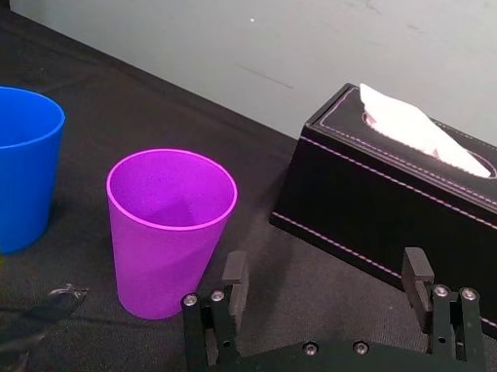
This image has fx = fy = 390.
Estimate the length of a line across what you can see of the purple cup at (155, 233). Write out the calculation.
Real size ≈ 5.5 cm
Edge pixels: (112, 238), (223, 227)
Size in the image = √((223 - 112)² + (238 - 227)²) = 112 px
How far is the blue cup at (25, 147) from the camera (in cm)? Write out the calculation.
Real size ≈ 9.3 cm
Edge pixels: (25, 91), (25, 246)
Size in the image = 246 - 91 = 155 px
Depth = focal length · real size / size in the image = 390 · 9.3 / 155 = 23.4 cm
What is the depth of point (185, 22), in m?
0.730
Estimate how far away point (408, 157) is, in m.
0.275
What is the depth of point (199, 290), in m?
0.242
